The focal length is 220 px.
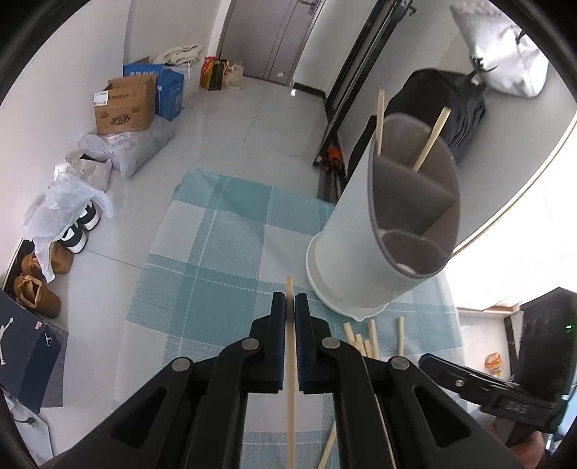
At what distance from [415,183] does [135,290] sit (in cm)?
26.6

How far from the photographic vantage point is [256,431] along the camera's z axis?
0.450 feet

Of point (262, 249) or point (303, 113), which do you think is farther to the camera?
point (303, 113)

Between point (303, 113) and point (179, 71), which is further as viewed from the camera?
point (303, 113)

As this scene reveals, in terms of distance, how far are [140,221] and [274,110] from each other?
127.0 cm

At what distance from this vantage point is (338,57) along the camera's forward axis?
5.182 ft

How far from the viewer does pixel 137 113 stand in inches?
25.01

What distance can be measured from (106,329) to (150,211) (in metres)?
0.434

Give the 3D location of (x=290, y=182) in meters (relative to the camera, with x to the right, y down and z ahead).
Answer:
(0.015, -0.292, 0.988)

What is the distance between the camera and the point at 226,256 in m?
0.220

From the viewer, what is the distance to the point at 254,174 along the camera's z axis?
3.099ft

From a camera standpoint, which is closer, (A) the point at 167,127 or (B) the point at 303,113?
(A) the point at 167,127

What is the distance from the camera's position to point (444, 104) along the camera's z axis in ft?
0.959

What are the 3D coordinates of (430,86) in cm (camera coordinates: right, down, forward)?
(31.7, -35.6, 31.9)

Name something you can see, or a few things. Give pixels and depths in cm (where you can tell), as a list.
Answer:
- white utensil holder (364, 231): 14.6 cm
- cardboard box (124, 108): 59.0 cm
- desk (202, 274): 20.2 cm
- single chopstick (290, 379)

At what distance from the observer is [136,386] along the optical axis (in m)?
0.123

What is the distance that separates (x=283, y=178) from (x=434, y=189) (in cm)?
88.2

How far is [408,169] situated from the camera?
0.495ft
